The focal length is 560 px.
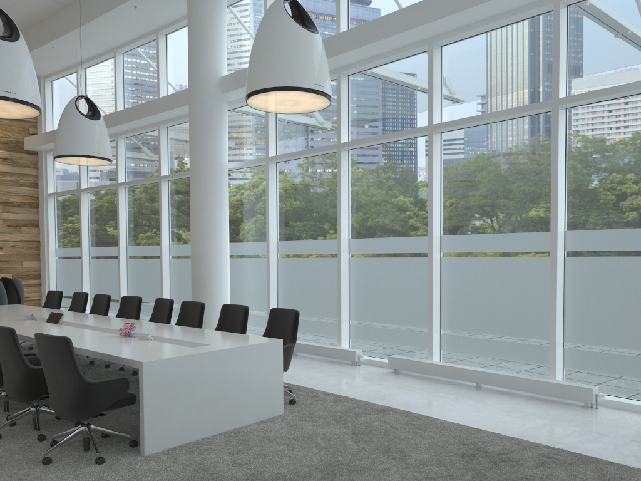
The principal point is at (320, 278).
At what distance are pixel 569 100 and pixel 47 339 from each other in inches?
214

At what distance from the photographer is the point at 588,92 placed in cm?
566

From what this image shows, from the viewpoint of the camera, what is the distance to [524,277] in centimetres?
639

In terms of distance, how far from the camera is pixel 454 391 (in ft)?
20.6

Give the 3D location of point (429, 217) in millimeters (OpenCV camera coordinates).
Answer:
(1390, -785, 7104)

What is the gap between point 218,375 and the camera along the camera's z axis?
15.7 feet

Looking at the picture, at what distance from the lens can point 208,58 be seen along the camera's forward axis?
30.2 feet

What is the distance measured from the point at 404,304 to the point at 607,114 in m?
3.32

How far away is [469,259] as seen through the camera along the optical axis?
6.89 m

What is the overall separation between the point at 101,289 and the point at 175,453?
32.1 ft

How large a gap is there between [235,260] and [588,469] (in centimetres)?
730

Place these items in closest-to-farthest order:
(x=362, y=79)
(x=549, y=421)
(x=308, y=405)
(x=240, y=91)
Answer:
(x=549, y=421) → (x=308, y=405) → (x=362, y=79) → (x=240, y=91)

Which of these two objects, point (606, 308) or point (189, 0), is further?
point (189, 0)

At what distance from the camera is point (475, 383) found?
6686mm

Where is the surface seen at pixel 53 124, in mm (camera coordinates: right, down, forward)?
(-6844, -3963, 14231)

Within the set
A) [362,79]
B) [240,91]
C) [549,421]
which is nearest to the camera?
[549,421]

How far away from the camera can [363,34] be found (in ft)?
23.9

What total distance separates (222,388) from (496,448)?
2.31 meters

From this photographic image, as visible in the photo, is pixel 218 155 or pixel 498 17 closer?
pixel 498 17

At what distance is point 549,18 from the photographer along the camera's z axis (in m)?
6.10

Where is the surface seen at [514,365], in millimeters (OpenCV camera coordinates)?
(2275, 1015, 6517)

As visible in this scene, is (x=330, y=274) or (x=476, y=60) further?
(x=330, y=274)

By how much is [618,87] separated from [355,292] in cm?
424
